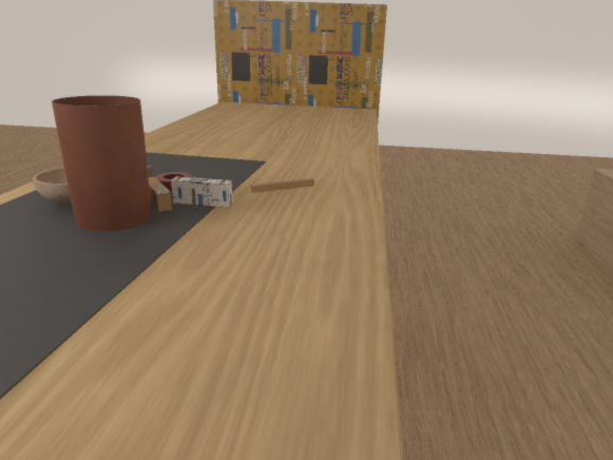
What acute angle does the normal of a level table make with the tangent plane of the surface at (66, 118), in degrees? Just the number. 0
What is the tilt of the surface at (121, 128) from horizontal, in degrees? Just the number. 90
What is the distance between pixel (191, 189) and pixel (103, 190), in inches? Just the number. 5
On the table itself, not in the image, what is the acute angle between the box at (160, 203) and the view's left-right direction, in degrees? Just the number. 59
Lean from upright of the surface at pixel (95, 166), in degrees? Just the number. 1
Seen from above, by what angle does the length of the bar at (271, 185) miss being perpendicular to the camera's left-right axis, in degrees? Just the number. 65
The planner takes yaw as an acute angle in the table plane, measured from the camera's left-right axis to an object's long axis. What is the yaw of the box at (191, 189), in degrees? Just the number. 8
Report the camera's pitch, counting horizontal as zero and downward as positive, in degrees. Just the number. 23
